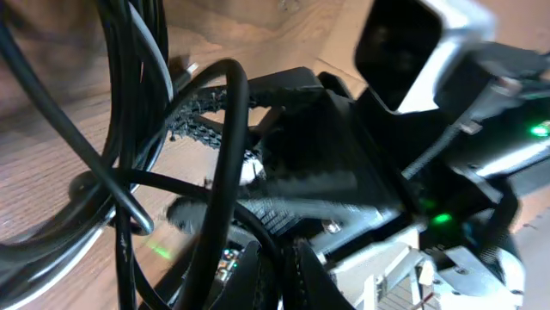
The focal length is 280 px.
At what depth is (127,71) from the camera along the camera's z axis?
11.0cm

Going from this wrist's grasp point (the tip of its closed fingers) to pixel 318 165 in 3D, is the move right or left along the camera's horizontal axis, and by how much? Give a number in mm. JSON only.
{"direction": "right", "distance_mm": 22}

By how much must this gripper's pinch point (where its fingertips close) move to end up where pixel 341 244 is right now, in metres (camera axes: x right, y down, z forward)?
(0.030, 0.006, 0.029)

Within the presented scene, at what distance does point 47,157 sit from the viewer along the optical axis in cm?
12.0

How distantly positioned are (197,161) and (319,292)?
266mm

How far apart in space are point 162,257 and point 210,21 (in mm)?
317

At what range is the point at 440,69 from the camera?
0.325 ft

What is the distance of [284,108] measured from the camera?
0.141m

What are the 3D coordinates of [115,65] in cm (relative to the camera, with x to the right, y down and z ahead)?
(-6.4, -3.6, 11.1)

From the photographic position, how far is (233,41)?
9.22 inches

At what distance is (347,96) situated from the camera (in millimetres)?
158

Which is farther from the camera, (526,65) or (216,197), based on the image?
(526,65)

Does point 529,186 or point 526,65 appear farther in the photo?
point 529,186

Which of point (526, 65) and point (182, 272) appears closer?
point (526, 65)

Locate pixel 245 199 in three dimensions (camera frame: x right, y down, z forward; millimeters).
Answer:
(-11, 15, 97)

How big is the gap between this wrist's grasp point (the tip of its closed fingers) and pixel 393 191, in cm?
6.1

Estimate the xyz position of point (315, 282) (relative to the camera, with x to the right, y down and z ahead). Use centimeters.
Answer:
(0.9, 3.0, 6.5)

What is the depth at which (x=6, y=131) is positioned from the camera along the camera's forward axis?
0.099 meters

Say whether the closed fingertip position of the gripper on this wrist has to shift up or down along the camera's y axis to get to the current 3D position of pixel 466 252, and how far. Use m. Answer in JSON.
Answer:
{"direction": "down", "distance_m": 0.032}

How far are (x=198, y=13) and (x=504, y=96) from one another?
0.159m

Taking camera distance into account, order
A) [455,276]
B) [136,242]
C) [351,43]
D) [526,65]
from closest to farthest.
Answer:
1. [526,65]
2. [455,276]
3. [136,242]
4. [351,43]

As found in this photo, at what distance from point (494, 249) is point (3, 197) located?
270 millimetres

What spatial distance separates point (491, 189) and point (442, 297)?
0.294ft

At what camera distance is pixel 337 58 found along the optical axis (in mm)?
808

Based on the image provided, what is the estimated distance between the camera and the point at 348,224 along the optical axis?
4.29 inches

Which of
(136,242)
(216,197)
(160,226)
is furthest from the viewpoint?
(160,226)

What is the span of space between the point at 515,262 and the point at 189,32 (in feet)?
0.860
